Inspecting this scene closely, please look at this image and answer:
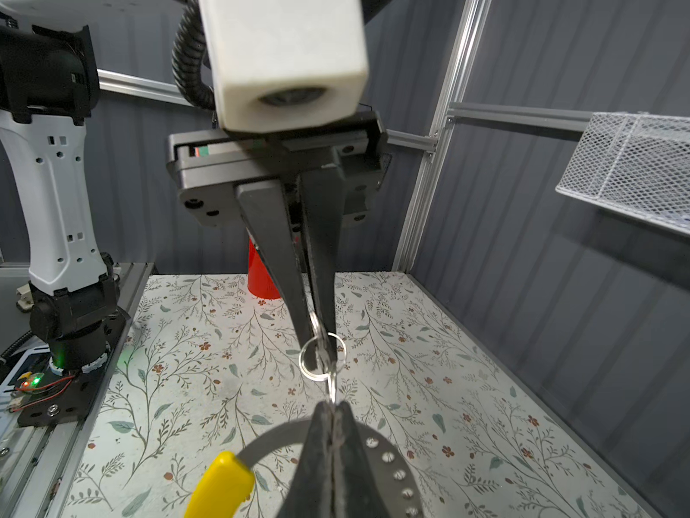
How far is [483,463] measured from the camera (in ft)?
1.43

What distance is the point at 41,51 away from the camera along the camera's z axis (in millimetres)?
258

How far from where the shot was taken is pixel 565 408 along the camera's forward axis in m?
0.56

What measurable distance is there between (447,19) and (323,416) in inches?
36.19

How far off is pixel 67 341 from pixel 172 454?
0.21 m

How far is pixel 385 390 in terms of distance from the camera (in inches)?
20.21

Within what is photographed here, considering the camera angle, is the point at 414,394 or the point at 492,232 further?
the point at 492,232

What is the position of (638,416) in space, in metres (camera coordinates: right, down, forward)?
(0.450, 0.225, 0.469)

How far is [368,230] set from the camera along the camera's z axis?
0.90 meters

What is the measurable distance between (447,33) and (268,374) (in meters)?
0.86

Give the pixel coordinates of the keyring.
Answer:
[320,332]

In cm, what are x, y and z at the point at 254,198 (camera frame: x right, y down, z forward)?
(-3.8, -2.4, 12.0)

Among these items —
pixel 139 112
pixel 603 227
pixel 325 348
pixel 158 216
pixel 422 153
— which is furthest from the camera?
pixel 422 153

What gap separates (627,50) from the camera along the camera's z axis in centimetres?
47.4

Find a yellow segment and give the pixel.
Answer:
[222, 484]

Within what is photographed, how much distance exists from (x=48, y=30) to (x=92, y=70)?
43 mm

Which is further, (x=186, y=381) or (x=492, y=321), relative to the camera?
(x=492, y=321)

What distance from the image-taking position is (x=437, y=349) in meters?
0.64

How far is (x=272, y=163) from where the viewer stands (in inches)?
4.94
